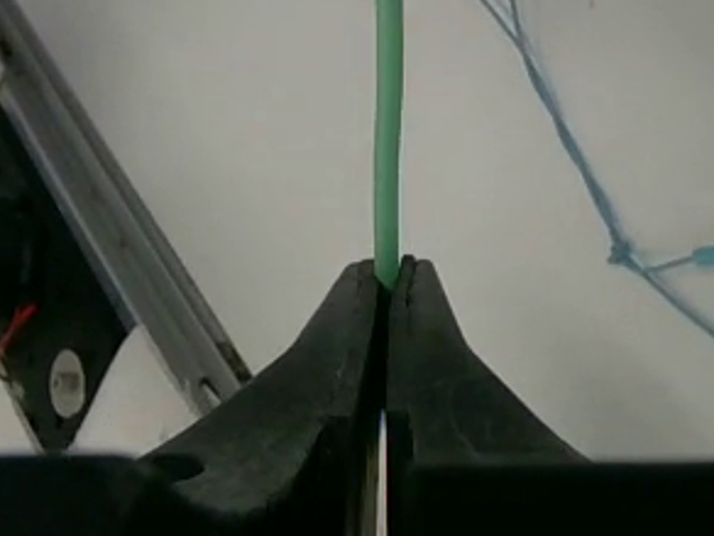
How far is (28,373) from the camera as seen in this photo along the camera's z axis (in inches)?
19.04

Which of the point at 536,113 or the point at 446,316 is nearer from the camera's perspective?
the point at 446,316

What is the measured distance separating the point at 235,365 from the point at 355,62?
124mm

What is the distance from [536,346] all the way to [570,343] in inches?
0.46

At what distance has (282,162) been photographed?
14.06 inches

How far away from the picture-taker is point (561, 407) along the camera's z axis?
0.264 meters

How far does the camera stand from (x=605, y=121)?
0.255m

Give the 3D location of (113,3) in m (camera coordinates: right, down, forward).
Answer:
(-0.115, -0.126, 0.457)

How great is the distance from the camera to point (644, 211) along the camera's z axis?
0.246 meters

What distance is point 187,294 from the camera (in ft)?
1.313

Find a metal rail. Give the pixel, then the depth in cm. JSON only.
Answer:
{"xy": [81, 199], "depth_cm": 46.0}

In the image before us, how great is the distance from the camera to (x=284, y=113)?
358 millimetres

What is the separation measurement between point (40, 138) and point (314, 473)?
45.3 cm

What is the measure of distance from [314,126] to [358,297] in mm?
225

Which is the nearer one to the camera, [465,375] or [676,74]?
[465,375]

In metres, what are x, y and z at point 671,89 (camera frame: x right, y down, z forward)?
(0.081, -0.046, 0.240)

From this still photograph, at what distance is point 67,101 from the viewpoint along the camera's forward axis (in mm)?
487

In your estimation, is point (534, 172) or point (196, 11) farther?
point (196, 11)
